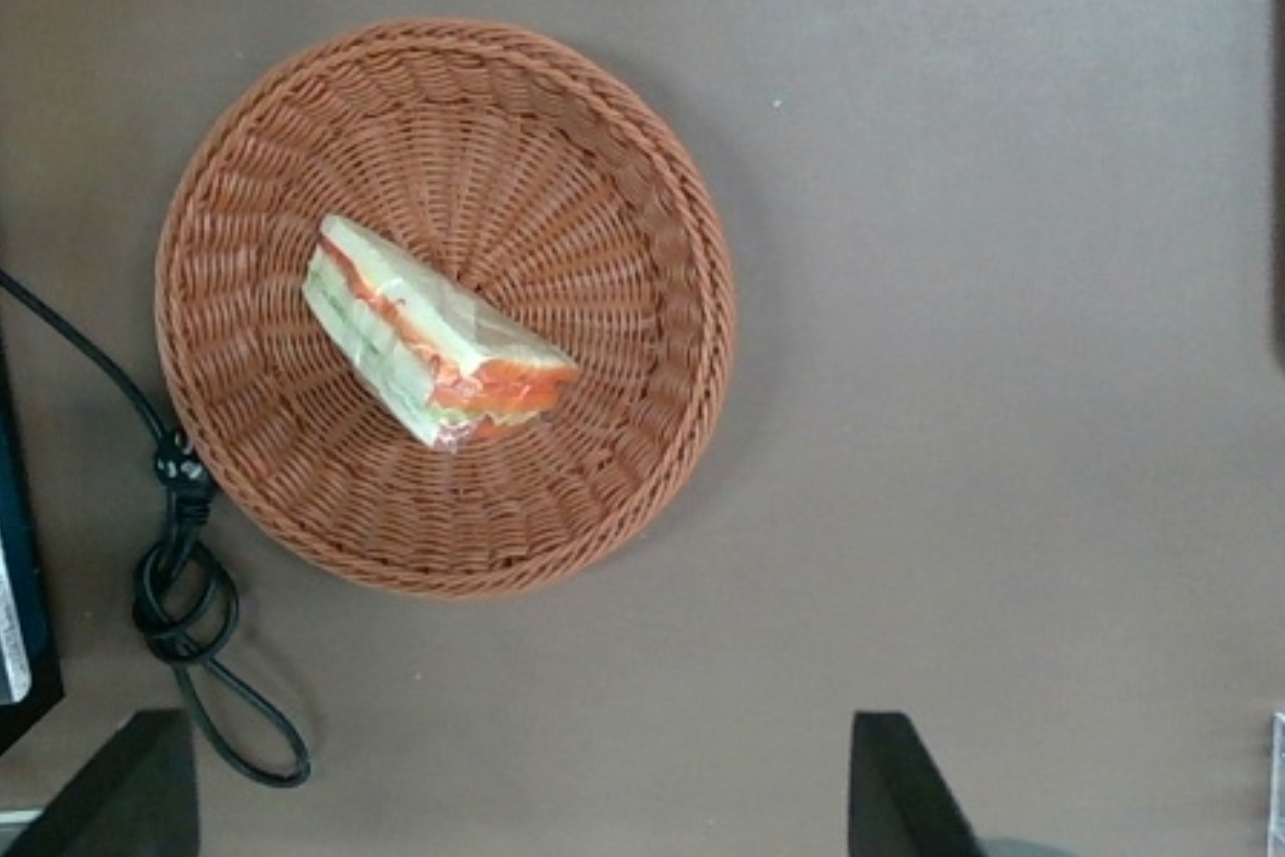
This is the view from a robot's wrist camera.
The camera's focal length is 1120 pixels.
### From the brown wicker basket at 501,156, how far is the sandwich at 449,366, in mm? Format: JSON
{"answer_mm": 140}

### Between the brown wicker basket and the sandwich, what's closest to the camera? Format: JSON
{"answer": "sandwich"}

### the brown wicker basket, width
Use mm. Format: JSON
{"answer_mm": 289}

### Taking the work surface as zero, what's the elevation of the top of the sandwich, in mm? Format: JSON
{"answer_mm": 132}

